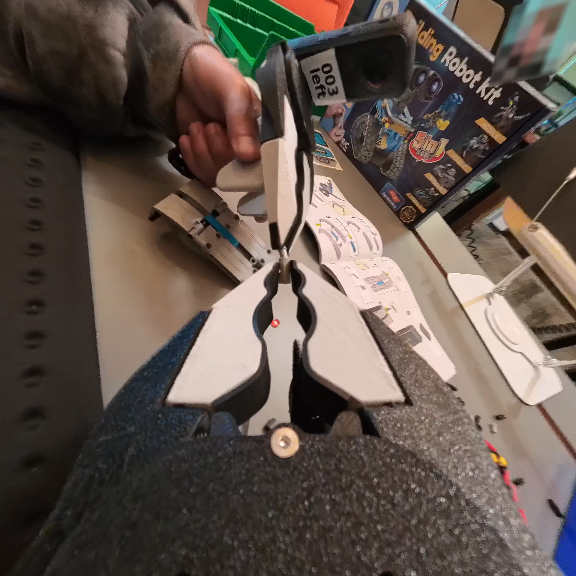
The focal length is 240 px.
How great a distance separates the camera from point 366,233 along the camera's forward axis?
14.12 inches

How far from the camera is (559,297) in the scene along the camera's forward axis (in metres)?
2.765

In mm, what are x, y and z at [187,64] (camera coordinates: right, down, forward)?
(-79, -175, 189)

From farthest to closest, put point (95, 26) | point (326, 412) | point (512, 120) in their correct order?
point (512, 120), point (95, 26), point (326, 412)

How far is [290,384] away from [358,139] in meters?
0.496

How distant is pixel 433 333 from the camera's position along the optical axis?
338 millimetres

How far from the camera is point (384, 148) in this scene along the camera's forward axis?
17.95 inches

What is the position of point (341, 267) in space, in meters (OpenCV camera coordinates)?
(0.068, -0.026, 0.304)

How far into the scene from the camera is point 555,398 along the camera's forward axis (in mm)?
390

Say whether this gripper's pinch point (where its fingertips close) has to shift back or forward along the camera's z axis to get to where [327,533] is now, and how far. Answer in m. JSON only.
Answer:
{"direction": "back", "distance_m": 0.112}

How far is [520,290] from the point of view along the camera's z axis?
2.473 metres

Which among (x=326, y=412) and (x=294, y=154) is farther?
(x=294, y=154)

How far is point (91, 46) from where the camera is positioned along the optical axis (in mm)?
184

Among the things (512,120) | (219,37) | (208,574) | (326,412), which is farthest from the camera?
(219,37)

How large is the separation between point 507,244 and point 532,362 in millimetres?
3713

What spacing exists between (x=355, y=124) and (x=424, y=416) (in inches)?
22.25

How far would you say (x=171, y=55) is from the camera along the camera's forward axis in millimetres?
189

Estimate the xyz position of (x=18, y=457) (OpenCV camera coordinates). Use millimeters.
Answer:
(-127, 79, 113)

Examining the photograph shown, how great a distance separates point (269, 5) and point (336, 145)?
1.052ft

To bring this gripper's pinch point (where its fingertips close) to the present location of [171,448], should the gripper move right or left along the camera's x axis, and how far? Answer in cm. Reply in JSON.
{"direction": "left", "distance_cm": 2.4}

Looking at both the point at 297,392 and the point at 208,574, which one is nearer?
the point at 208,574

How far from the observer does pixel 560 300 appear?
9.049ft

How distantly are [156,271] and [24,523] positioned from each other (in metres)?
0.157

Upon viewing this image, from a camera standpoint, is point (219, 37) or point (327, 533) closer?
point (327, 533)

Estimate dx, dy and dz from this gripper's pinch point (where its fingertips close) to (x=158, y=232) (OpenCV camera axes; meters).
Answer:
(-0.122, -0.038, 0.078)

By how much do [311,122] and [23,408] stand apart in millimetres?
274

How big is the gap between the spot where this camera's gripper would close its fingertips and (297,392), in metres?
0.120
